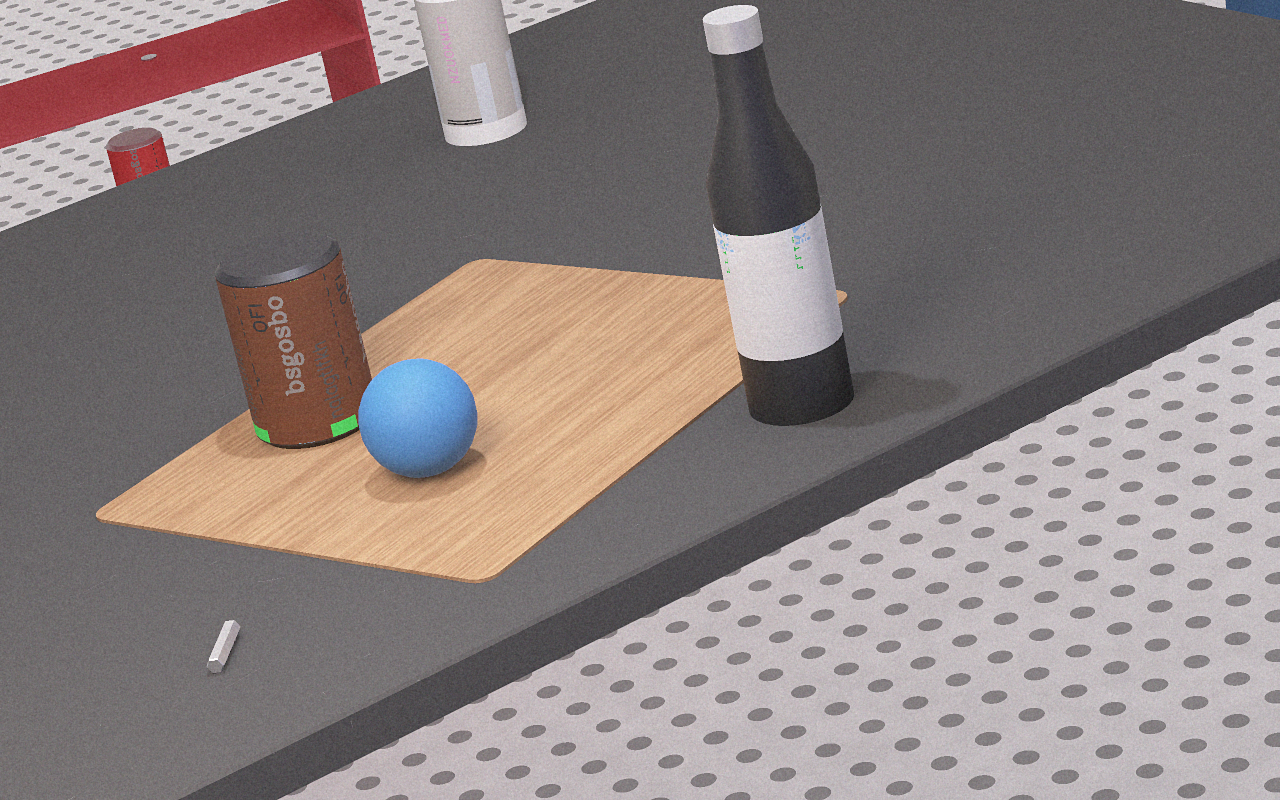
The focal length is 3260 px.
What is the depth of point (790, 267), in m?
1.77
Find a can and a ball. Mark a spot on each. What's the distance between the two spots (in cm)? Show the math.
Can: at (295, 338), depth ≈ 187.3 cm
Ball: at (417, 418), depth ≈ 179.6 cm
Gap in the image plane ≈ 8.8 cm
Depth gap = 187.3 - 179.6 = 7.7 cm
Straight-line distance = √(gap in the image plane² + depth gap²) = √(8.8² + 7.7²) = 11.7 cm
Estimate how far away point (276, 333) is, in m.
1.87
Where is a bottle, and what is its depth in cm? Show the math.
Position in the image: (771, 238)
Opposite edges: (713, 225), (820, 205)
Span in pixels = √((820 - 713)² + (225 - 205)²) = 109 px
Physical span ≈ 5.9 cm
Depth = focal length × physical span / span in pixels = 3260 × 5.9 / 109 = 176.5 cm
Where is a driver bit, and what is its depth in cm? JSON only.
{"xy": [223, 646], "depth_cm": 167.8}
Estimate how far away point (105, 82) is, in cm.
376.1
